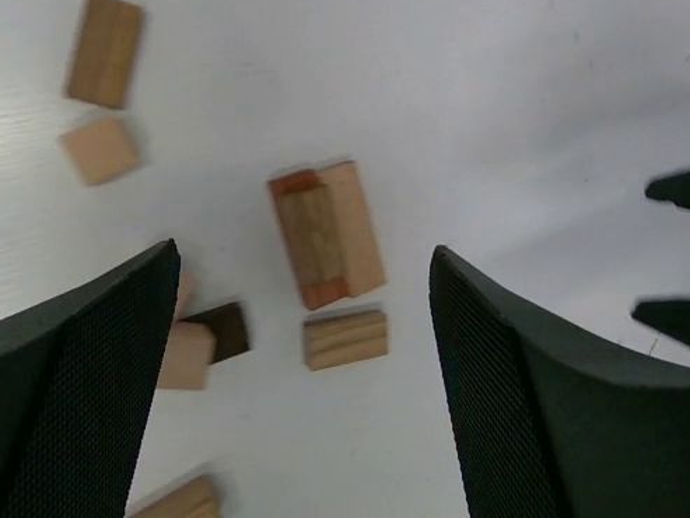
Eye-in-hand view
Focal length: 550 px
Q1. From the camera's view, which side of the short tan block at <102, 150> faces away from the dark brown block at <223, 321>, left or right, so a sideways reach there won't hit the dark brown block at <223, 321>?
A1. Left.

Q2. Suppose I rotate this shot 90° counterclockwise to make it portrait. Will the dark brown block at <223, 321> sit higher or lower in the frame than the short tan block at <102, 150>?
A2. Higher.

